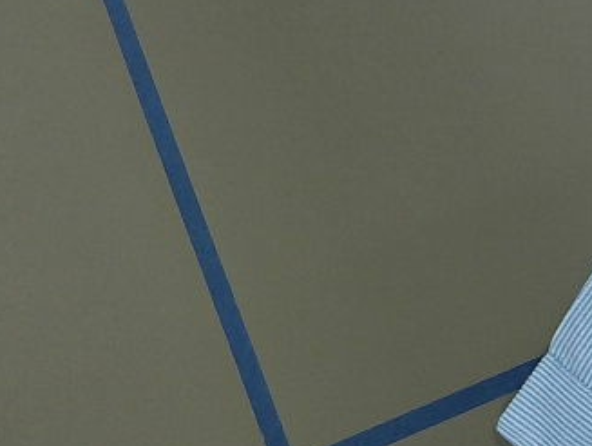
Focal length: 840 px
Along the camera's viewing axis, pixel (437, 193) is 40 cm out.
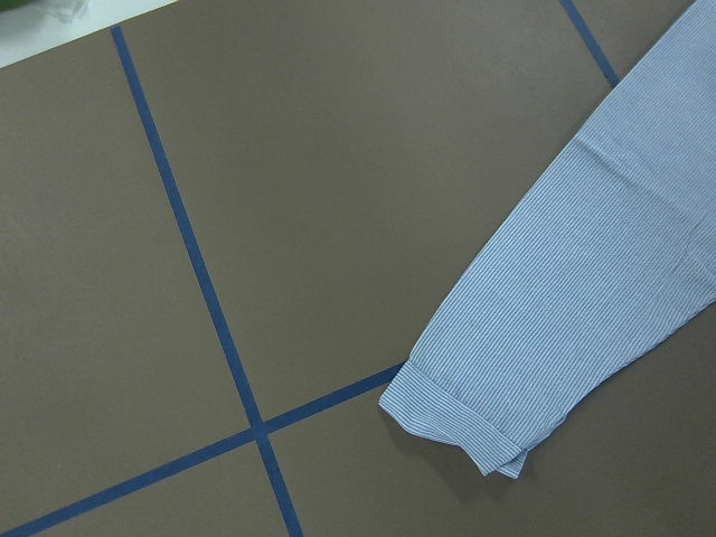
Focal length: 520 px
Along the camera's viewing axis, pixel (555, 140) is 46 cm out.
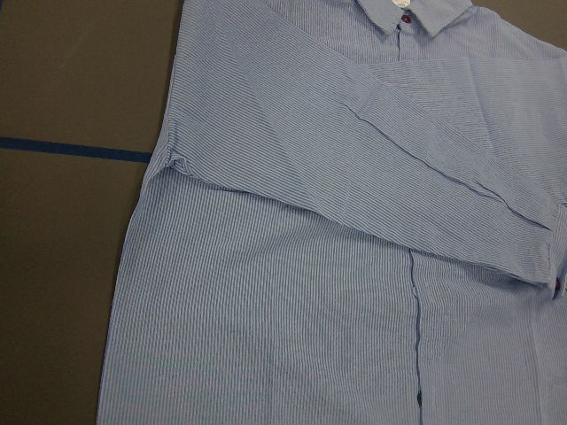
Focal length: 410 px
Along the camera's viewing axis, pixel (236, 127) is 40 cm out.
